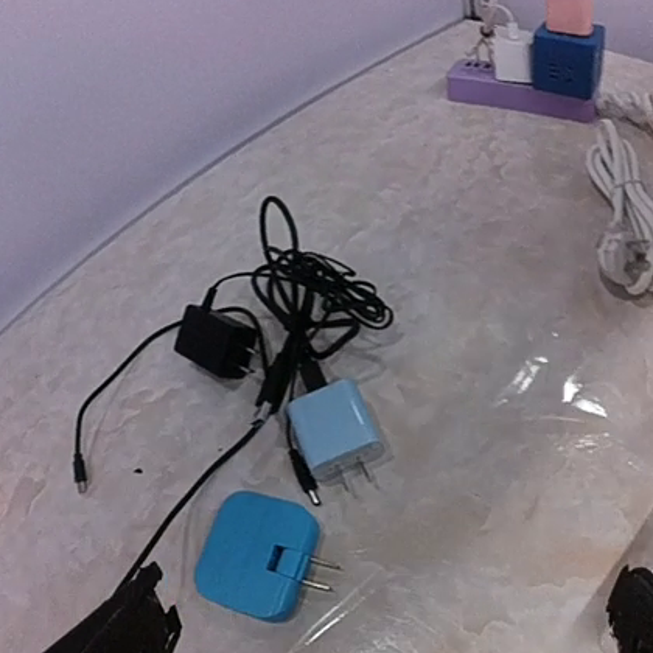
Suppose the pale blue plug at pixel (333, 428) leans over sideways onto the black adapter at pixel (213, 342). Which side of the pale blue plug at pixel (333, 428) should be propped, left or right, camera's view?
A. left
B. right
A.
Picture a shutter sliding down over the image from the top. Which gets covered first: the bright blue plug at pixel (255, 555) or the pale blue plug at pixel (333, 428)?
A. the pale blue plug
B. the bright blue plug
A.
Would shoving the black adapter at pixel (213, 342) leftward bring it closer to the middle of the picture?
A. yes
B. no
B.
